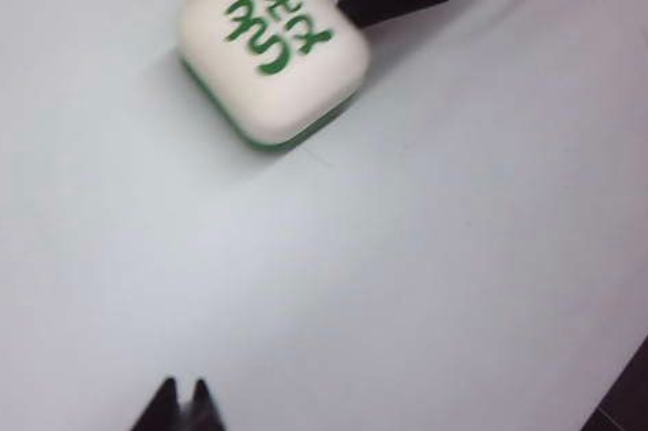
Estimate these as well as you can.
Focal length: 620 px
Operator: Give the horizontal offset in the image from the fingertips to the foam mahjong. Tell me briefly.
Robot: Approximately 2.4 centimetres right.
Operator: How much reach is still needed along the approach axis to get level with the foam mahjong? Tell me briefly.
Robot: 26.8 centimetres forward.
